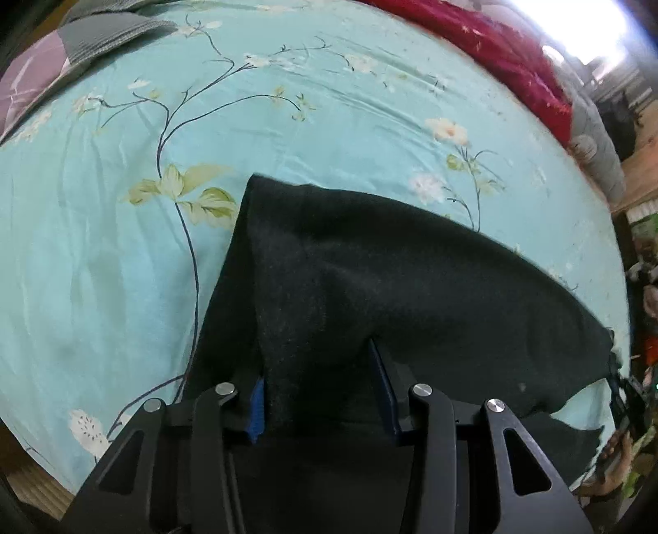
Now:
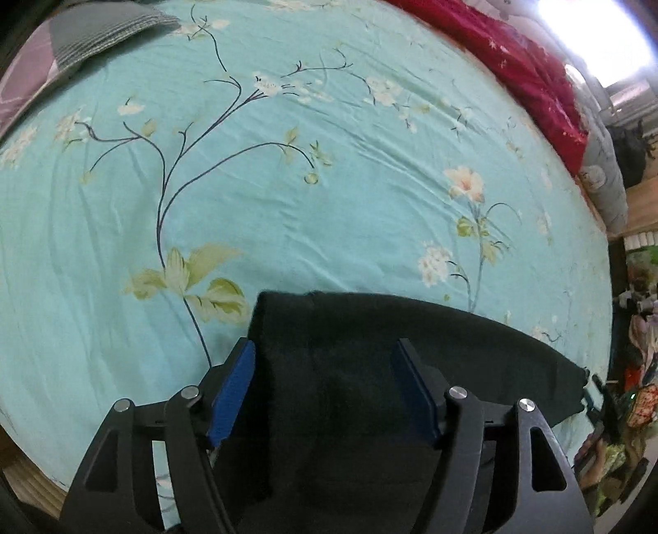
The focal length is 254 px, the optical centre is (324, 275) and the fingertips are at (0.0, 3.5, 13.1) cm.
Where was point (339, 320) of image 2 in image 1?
[333, 214]
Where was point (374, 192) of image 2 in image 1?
[359, 129]
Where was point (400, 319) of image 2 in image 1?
[400, 224]
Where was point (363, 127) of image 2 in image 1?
[344, 86]
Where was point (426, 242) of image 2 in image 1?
[416, 168]
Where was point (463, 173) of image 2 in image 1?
[445, 123]
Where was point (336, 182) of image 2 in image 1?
[322, 121]
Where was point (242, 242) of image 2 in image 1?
[235, 161]
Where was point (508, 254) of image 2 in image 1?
[504, 194]
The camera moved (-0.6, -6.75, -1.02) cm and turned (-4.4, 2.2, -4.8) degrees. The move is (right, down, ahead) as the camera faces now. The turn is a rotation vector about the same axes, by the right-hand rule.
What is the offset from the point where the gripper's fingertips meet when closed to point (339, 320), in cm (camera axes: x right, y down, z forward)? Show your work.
Same point in image 1: (333, 214)
Lens distortion: small
Corrected for the turn = (333, 214) rotated by (4.4, -2.2, 4.8) degrees = (329, 194)
Parallax in y = 194 − 320 = -126 px
Pixels from centre = 194 − 275 = -81 px
Depth = (focal length × move down − pixels from centre × move ahead) / parallax = (254 × (-6.75) − (-81) × (-1.02)) / (-126) = (-1714.5 − 82.62) / (-126) = -1797.12 / (-126) = 14.3 cm
Right of the camera = (x − centre x) × depth / focal length = (339 − 324) × 14.3 / 254 = 0.8 cm
Down from the camera = (y − centre y) × depth / focal length = (320 − 275) × 14.3 / 254 = 2.5 cm
From the fingertips = (right, down, depth) − fingertips = (0.8, 2.5, 14.3) − (0.0, 3.5, 13.1) = (0.8, -1.0, 1.2) cm
Would closing now pinch that exact spot? maybe
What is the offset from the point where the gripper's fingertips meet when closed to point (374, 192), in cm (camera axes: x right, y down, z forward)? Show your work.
Same point in image 1: (359, 129)
Lens distortion: too large to triangulate
Estimated depth ≈ 17.9 cm
Right of the camera ≈ 3.7 cm
Down from the camera ≈ -6.1 cm
From the fingertips = (right, down, depth) − fingertips = (3.7, -6.1, 17.9) − (0.0, 3.5, 13.1) = (3.7, -9.6, 4.8) cm
Would closing now pinch that exact spot? no
